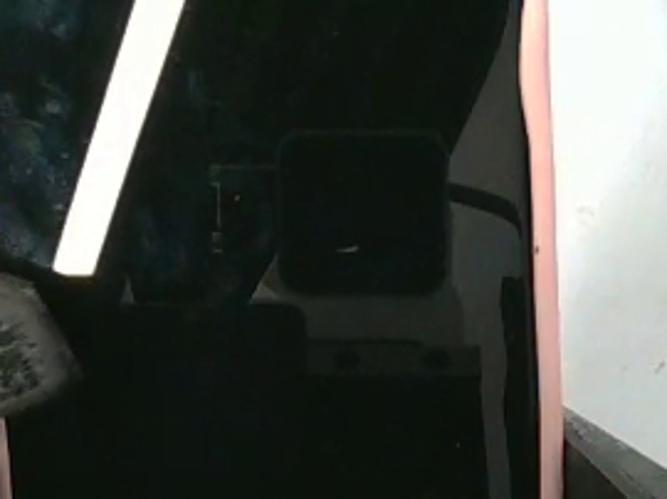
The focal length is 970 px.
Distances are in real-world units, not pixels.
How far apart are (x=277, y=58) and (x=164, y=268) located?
2.9cm

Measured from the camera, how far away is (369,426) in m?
0.12

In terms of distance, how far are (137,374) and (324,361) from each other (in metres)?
0.02

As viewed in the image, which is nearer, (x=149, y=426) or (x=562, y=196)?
(x=149, y=426)

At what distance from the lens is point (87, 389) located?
0.12 m

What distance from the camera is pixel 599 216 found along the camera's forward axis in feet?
1.17

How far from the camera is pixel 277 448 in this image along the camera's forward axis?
0.12 metres

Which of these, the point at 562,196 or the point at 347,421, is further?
the point at 562,196

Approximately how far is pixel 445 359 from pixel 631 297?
0.23 meters

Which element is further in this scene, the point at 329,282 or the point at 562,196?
the point at 562,196

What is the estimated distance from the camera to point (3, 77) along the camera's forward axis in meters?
0.12

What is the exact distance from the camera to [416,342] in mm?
119

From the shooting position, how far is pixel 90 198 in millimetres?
118

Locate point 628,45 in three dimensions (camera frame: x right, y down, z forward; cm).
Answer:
(11.4, -7.8, 38.4)

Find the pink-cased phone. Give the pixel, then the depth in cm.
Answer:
(275, 213), 11.8 cm

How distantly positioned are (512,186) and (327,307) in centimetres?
2.7

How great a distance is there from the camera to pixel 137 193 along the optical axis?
0.386 ft

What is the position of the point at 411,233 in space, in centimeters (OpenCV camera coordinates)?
(0.9, -0.2, 11.9)
